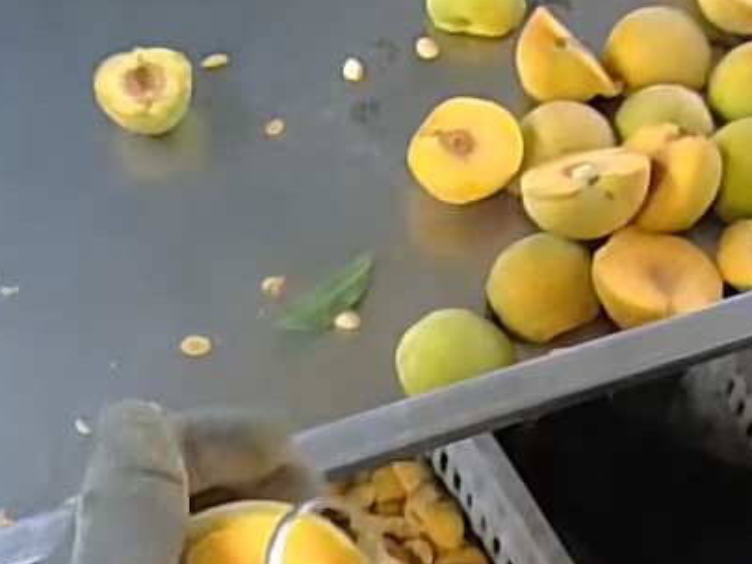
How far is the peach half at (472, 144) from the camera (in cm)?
56.6
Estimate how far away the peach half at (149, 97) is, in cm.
60.3
